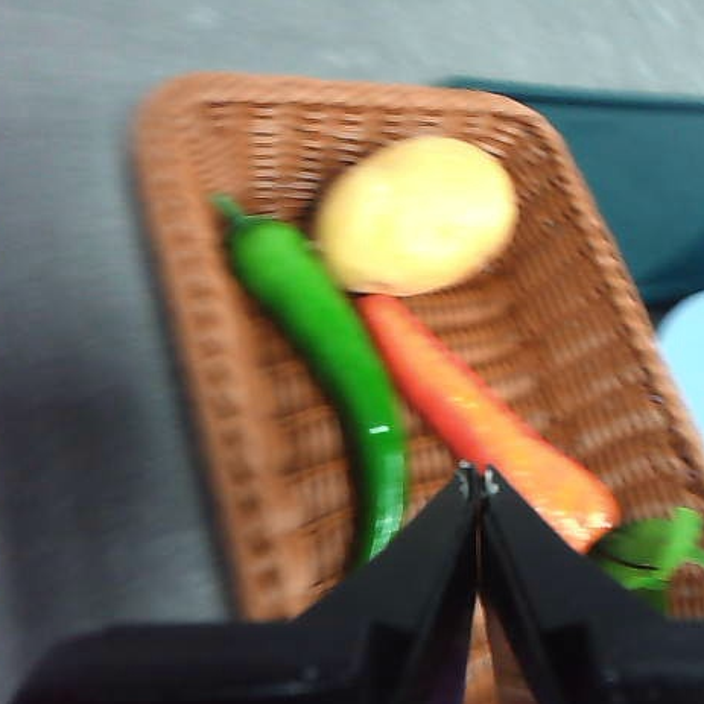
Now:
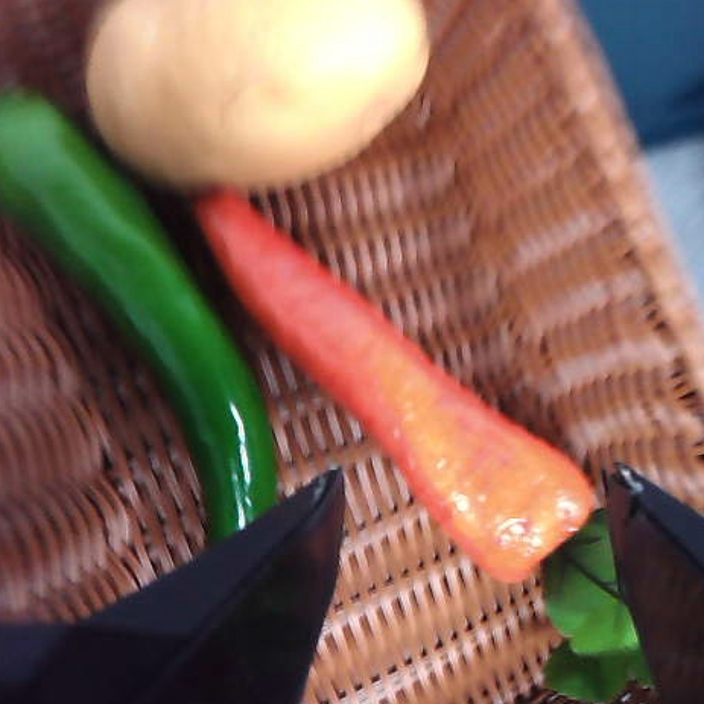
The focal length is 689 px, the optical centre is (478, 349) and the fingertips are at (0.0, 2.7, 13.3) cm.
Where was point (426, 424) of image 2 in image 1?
[513, 449]
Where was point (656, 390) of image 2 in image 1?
[655, 444]
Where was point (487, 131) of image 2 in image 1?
[533, 280]
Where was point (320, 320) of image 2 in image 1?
[445, 377]
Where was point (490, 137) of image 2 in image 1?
[535, 284]
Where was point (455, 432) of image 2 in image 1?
[532, 455]
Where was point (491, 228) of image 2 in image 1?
[532, 342]
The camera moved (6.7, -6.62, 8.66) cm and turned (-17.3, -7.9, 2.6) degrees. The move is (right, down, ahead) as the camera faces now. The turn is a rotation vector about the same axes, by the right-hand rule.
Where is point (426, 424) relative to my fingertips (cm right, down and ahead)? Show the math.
Match in image 1: (513, 449)
Lens distortion: small
Without the rotation = (513, 449) rotated by (17.3, 7.9, -2.6) degrees = (610, 235)
Disparity in y = 235 - 424 = -189 px
Pixels from centre = 235 - 349 = -114 px
Depth = (focal length * move down - pixels from centre * move ahead) / disparity = (689 * (-6.62) - (-114) * 8.66) / (-189) = (-4561.18 - (-987.24)) / (-189) = -3573.94 / (-189) = 18.9 cm
Right of the camera = (x - centre x) * depth / focal length = (426 - 478) * 18.9 / 689 = -1.4 cm
Down from the camera = (y - centre y) * depth / focal length = (424 - 349) * 18.9 / 689 = 2.1 cm
From the fingertips = (right, down, depth) - fingertips = (-1.4, 2.1, 18.9) - (0.0, 2.7, 13.3) = (-1.4, -0.6, 5.6) cm
Between the fingers? no
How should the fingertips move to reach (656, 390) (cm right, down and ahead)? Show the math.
Match in image 1: (655, 444)
Lens distortion: small
Without the rotation = (655, 444) rotated by (17.3, 7.9, -2.6) degrees = (762, 223)
Disparity in y = 223 - 390 = -167 px
Pixels from centre = 223 - 349 = -126 px
Depth = (focal length * move down - pixels from centre * move ahead) / disparity = (689 * (-6.62) - (-126) * 8.66) / (-167) = (-4561.18 - (-1091.16)) / (-167) = -3470.02 / (-167) = 20.8 cm
Right of the camera = (x - centre x) * depth / focal length = (656 - 478) * 20.8 / 689 = 5.4 cm
Down from the camera = (y - centre y) * depth / focal length = (390 - 349) * 20.8 / 689 = 1.2 cm
From the fingertips = (right, down, depth) - fingertips = (5.4, 1.2, 20.8) - (0.0, 2.7, 13.3) = (5.4, -1.5, 7.5) cm
Between the fingers? no
